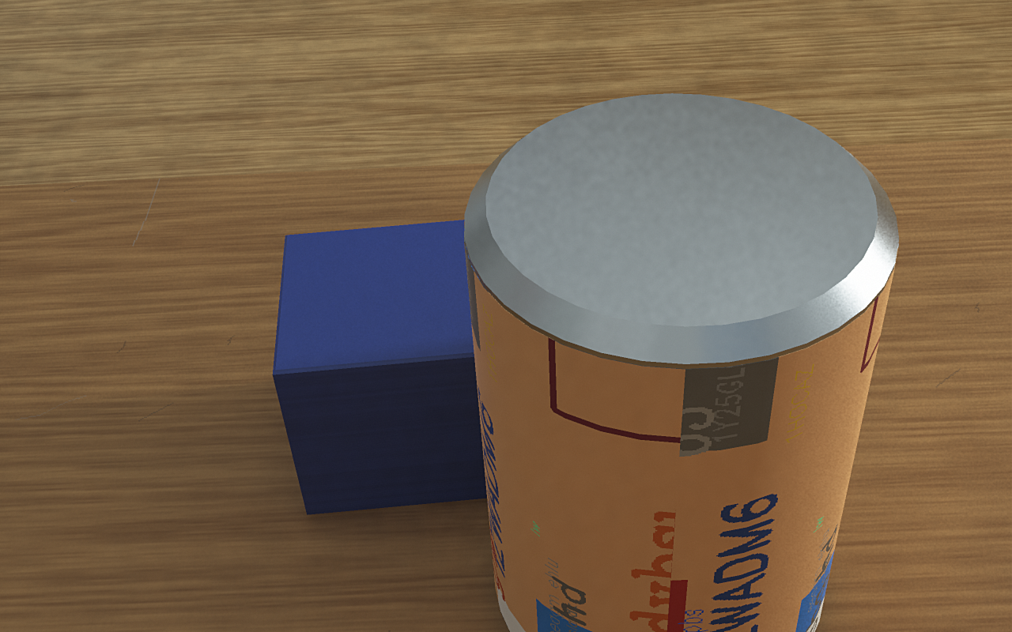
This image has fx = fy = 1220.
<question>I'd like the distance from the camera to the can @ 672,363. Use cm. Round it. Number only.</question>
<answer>18</answer>
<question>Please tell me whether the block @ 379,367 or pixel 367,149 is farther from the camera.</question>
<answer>pixel 367,149</answer>
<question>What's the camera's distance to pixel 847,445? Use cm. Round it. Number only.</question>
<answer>22</answer>
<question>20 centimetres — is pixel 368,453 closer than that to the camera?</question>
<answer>no</answer>
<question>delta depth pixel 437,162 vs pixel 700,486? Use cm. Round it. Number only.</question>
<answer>140</answer>
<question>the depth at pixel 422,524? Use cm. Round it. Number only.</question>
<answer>30</answer>
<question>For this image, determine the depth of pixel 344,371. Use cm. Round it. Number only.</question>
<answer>27</answer>
